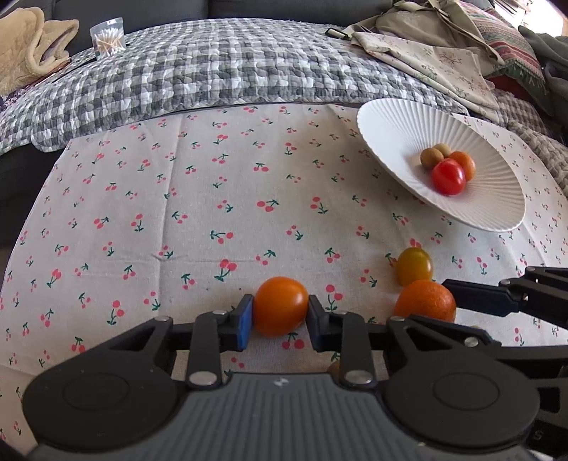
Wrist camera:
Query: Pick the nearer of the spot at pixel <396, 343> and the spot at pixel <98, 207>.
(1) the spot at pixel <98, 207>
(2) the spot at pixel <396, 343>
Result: 2
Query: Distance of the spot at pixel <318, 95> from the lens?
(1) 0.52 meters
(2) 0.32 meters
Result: 2
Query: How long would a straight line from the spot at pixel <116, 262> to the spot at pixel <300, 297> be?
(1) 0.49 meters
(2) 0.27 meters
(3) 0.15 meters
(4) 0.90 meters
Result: 3
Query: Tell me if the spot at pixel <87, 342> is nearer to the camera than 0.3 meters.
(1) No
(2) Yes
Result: 2
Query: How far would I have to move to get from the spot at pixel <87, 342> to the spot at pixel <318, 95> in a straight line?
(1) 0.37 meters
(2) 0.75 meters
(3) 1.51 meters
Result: 1
